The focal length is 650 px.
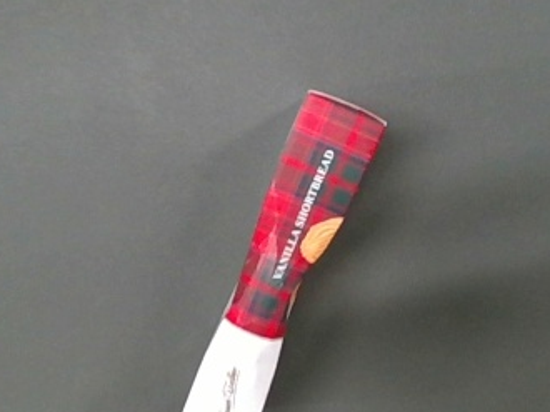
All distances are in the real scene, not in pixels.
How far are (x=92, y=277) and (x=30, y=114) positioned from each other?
0.110m

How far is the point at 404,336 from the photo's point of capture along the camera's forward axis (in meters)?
0.418

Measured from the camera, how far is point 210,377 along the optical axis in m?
0.324

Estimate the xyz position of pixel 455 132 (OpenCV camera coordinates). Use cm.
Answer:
(11.1, -4.4, 39.9)

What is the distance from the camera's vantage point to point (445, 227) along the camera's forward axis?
407 mm

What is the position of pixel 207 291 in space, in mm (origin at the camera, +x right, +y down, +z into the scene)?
(-44, 56, 419)

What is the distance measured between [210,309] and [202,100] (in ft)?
0.437

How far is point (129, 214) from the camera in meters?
0.414

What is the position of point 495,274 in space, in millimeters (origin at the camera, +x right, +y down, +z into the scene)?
(141, 44, 410)

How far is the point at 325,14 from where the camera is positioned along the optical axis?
393mm

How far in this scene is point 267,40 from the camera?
396mm

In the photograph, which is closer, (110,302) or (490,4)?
(490,4)

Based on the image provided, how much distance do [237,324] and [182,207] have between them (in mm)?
120

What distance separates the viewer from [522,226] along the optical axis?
40.5cm

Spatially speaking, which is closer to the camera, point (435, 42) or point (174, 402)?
point (435, 42)

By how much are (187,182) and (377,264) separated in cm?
13.1

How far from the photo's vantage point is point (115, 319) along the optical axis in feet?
1.391

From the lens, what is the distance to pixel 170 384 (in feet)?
1.406

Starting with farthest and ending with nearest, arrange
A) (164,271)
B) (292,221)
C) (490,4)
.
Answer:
(164,271) → (490,4) → (292,221)

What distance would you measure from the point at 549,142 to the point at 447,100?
68mm

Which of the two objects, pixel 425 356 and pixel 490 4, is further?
pixel 425 356

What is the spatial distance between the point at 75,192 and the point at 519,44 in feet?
0.943

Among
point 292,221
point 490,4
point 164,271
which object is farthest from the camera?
point 164,271
